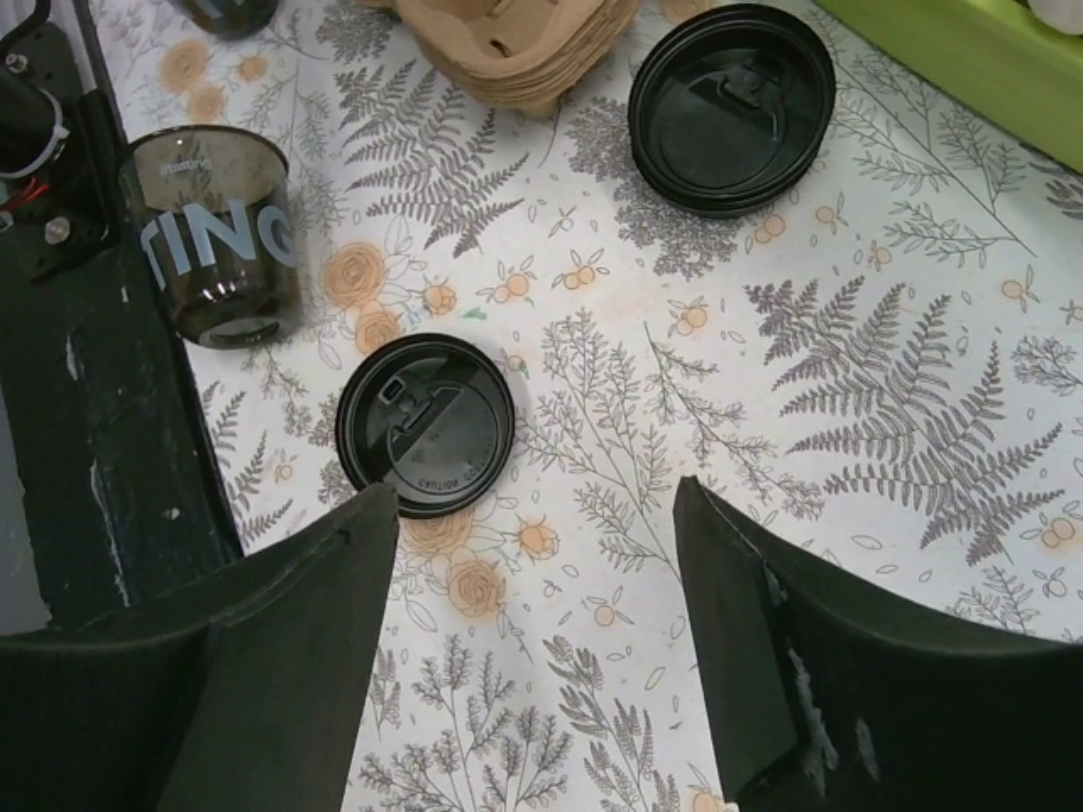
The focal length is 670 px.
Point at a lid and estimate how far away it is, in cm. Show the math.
Pixel: (427, 410)
Endpoints: (350, 378), (501, 469)
Size in the image = sqrt((501 - 350)^2 + (469 - 378)^2) = 176 px
Real size ≈ 9.1 cm
Depth = focal length * real size / size in the image = 670 * 9.1 / 176 = 34.6 cm
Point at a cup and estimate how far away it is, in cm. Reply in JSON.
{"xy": [205, 186], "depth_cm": 32.4}
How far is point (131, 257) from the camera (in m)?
0.427
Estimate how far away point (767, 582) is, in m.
0.091
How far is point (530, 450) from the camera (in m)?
0.333
